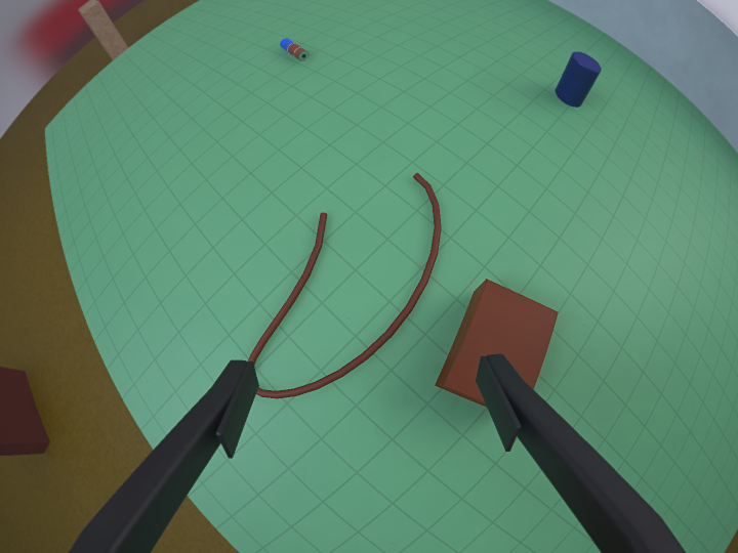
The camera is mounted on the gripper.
What's the as-the-crow-flies distance from the battery at column 294, row 49 to the block at column 495, row 334 (centimeters)? Tell me briefly.
About 36.2 centimetres, straight-line.
distance camera the cylinder at column 577, row 79
Report lengths in centimeters. Answer in a sentence.
It's roughly 24.1 centimetres from the lens.
For my depth test, please say which of the battery at column 294, row 49 and the block at column 495, row 334 is the farther object. Answer in a sentence.
The more distant is the battery.
Could you estimate how far pixel column 633, row 381 is from the camera (centimeters)? Tell me briefly.
Close to 18.9 centimetres.
